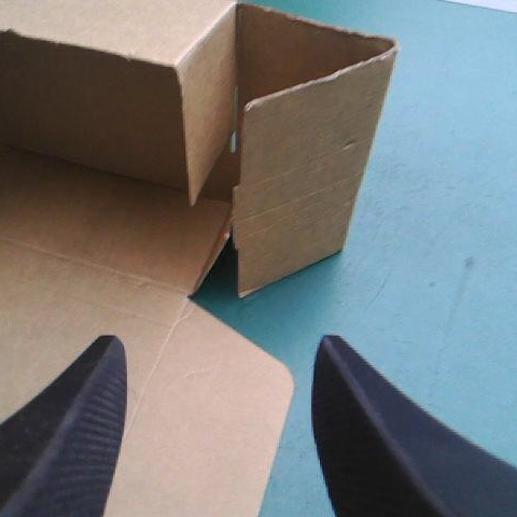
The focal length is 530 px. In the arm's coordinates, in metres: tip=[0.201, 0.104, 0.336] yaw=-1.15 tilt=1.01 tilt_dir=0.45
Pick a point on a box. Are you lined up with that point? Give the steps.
Box: pixel (63, 292)
Going straight down, the gripper lands: below the image
Gap right in the image ≈ -0.129 m
Gap up in the image ≈ 0.169 m
Image right, in the arm's axes = (cos(yaw), sin(yaw)) = (cos(-1.15), sin(-1.15)) = (0.408, -0.913)
Image up, in the arm's axes = (-sin(yaw), cos(yaw)) = (0.913, 0.408)
Move = gap right · image right + gap up · image up = -0.129 · (0.408, -0.913) + 0.169 · (0.913, 0.408) = (0.102, 0.187) m
Target = tip + move = (0.201, 0.104) + (0.102, 0.187) = (0.303, 0.291) m
Distance to move = √(0.102² + 0.187²) = 0.213 m
Lined up (within 0.02 m)? 0.213 ≥ 0.02, so no
